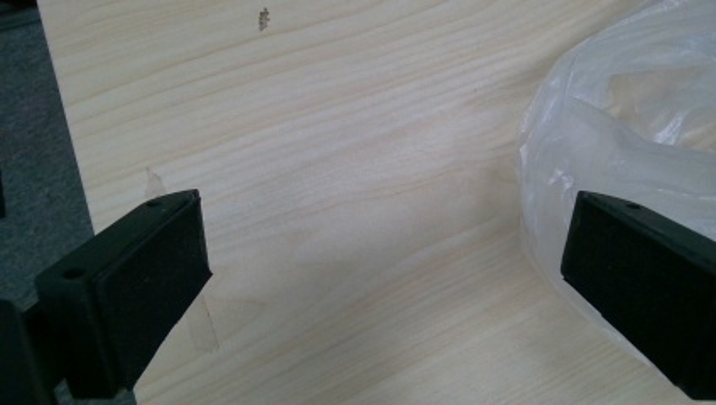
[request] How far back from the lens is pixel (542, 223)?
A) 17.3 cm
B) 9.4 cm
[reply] A
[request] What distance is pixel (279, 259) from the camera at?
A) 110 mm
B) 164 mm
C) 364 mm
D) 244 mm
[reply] B
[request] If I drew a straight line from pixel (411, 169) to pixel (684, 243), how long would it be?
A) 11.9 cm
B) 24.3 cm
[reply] A
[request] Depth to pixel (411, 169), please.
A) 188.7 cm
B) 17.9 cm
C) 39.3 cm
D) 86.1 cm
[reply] B
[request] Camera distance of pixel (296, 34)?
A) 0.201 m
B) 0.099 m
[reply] A
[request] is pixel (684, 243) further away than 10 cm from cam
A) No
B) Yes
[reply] A
